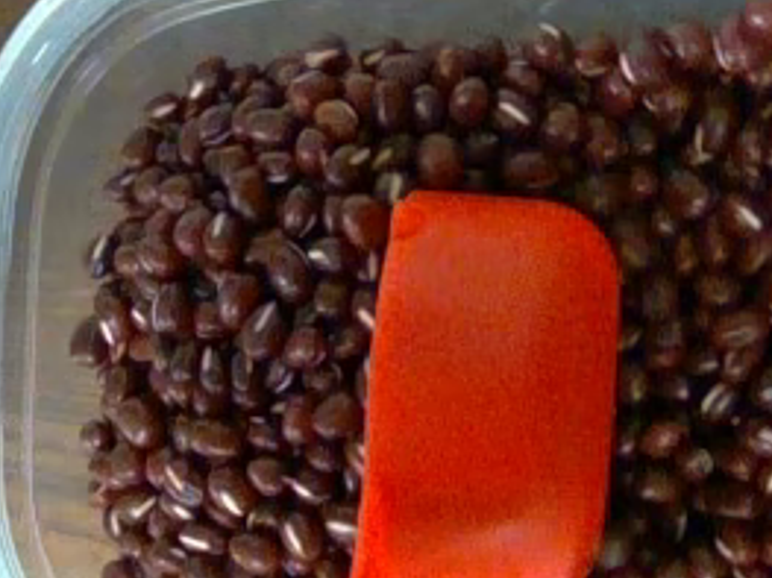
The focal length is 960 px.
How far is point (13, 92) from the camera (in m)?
0.142
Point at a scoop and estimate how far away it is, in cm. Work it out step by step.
Pixel: (497, 300)
Endpoints: (369, 447), (606, 473)
Apparent size = √((606 − 369)² + (473 − 447)²) = 238 px
Physical size ≈ 2.9 cm
Depth = focal length × physical size ÷ apparent size = 960 × 2.9 ÷ 238 = 11.7 cm
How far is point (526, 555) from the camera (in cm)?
11.0
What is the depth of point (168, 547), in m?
0.151
